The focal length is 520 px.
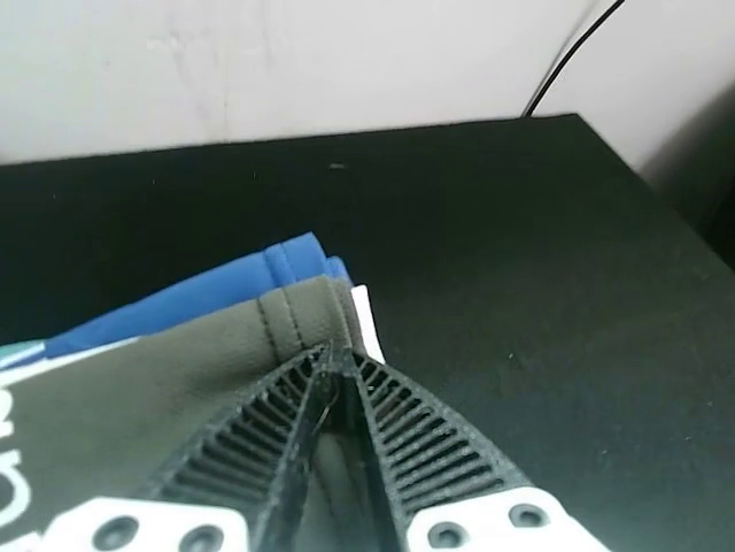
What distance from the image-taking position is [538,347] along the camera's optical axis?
0.223 meters

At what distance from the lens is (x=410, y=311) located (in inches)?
8.80

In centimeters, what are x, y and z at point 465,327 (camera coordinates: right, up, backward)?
(4.5, -2.5, -22.3)

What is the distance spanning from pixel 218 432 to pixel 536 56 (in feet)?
1.043

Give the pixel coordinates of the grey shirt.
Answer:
(138, 401)

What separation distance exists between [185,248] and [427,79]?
173 millimetres

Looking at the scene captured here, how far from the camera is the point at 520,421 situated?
0.201m

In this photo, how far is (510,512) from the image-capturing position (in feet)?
0.254

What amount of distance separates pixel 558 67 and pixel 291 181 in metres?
0.206

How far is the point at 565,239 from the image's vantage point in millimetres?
265

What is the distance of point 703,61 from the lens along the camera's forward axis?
1.342 feet

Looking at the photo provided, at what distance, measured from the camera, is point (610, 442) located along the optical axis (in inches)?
7.95

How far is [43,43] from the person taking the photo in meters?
0.205

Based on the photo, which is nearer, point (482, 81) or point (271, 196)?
point (271, 196)

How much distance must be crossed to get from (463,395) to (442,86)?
193 mm

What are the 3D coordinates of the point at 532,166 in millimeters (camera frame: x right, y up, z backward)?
(97, 58, -297)

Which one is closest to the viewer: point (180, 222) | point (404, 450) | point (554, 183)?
point (404, 450)

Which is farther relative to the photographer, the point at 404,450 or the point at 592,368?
the point at 592,368
